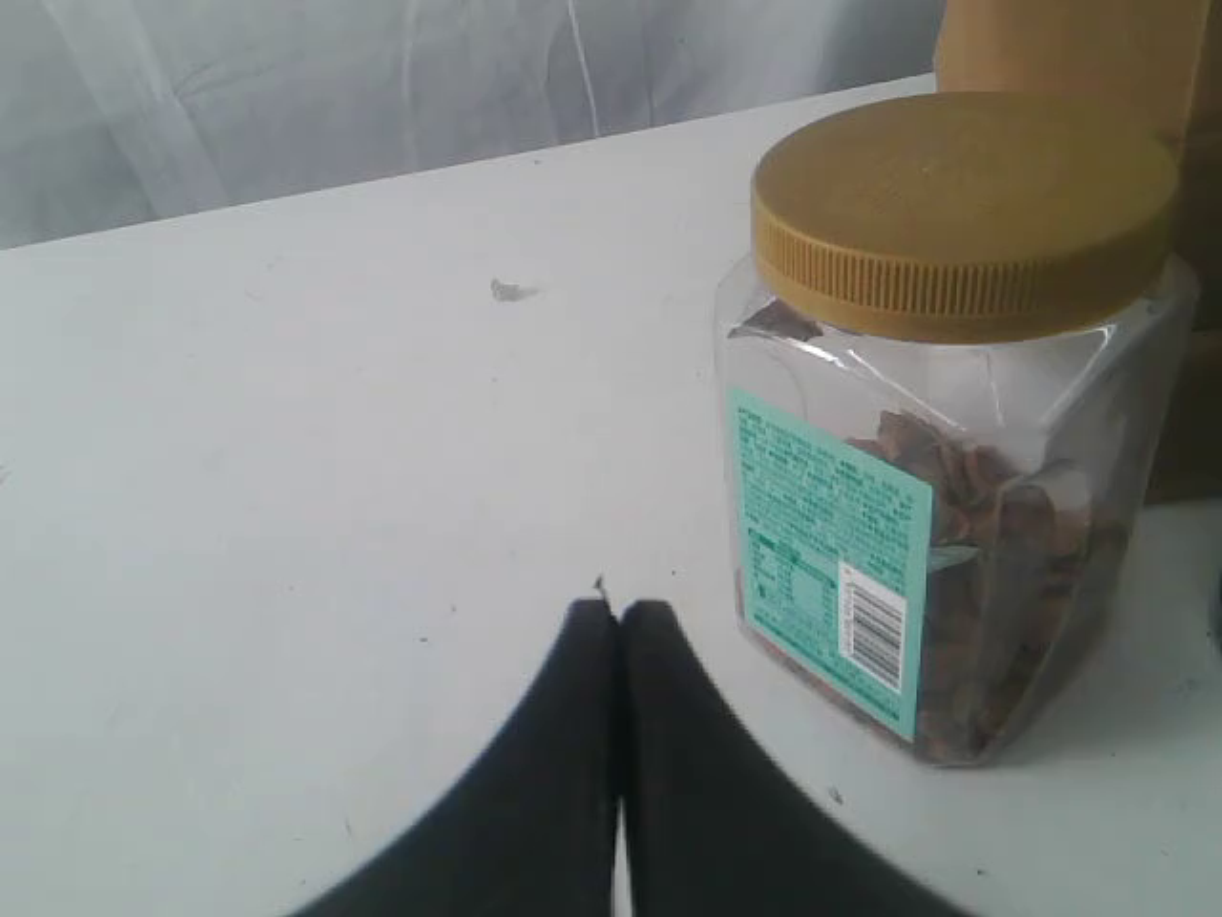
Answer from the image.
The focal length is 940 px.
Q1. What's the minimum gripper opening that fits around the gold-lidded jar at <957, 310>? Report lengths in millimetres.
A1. That'd be about 112 millimetres.

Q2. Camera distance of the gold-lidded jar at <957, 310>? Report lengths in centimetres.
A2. It's about 18.4 centimetres away.

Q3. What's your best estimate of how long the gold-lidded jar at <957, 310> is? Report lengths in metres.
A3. It measures roughly 0.171 metres.

